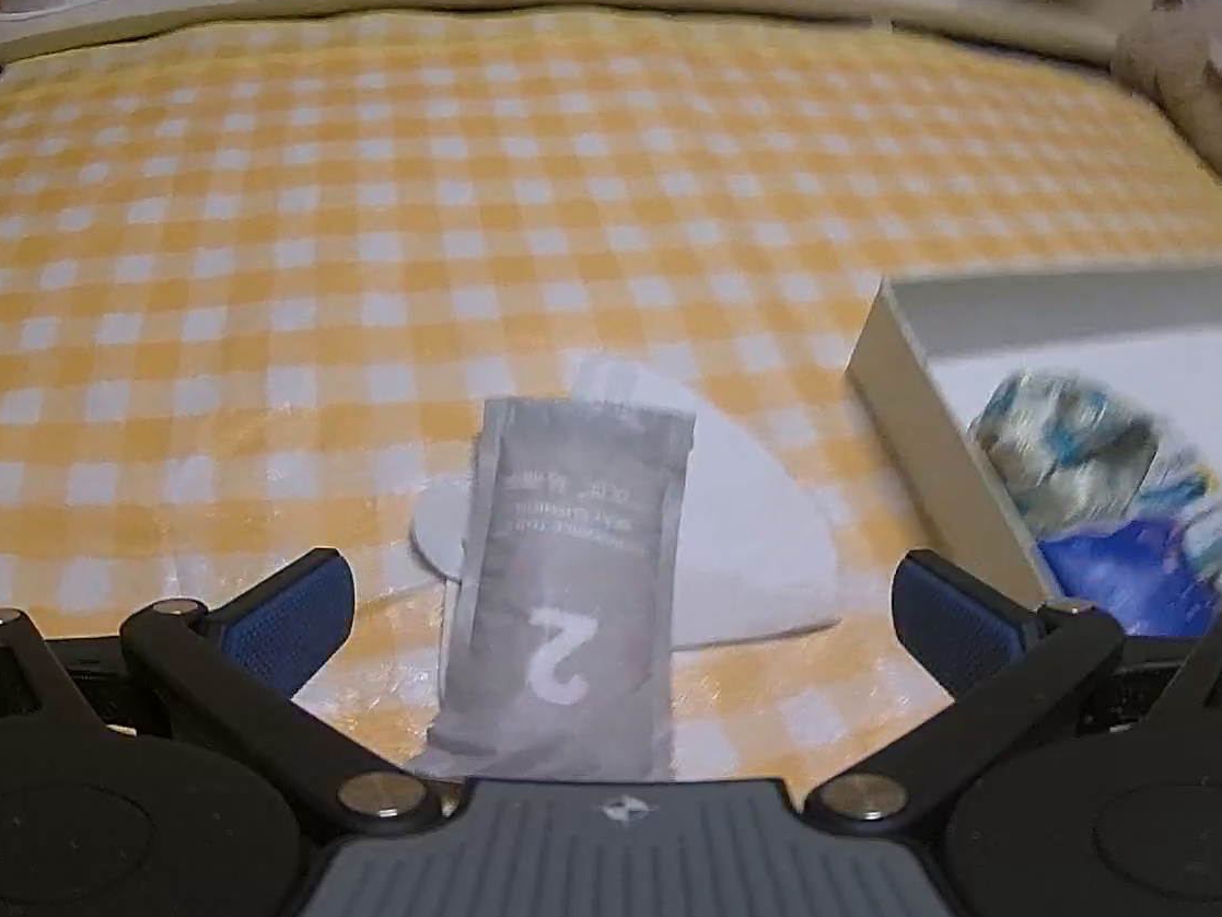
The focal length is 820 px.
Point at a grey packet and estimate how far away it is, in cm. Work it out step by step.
Pixel: (573, 581)
Edges: (458, 585), (674, 599)
Apparent size = sqrt((674 - 458)^2 + (599 - 585)^2) = 216 px
Actual size: about 7.0 cm
Depth = focal length * actual size / apparent size = 820 * 7.0 / 216 = 26.6 cm
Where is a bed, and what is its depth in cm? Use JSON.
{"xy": [298, 225], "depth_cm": 35.9}
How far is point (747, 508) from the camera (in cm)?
29.9
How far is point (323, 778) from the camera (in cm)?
6.2
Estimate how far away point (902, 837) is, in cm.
5.6
